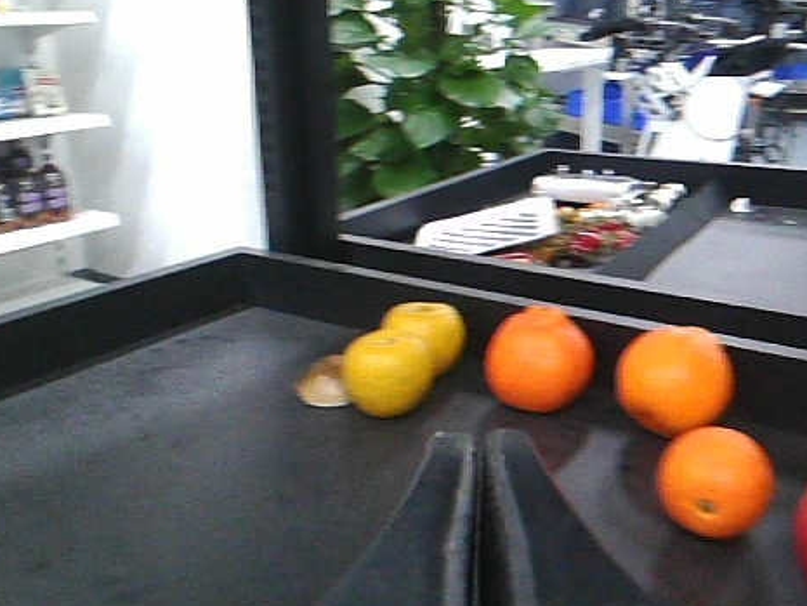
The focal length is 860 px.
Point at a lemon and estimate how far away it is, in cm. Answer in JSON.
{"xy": [386, 362], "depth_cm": 75.0}
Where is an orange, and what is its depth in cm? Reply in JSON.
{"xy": [714, 478], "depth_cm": 57.4}
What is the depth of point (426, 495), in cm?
9.8
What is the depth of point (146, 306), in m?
0.958
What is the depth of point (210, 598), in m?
0.543
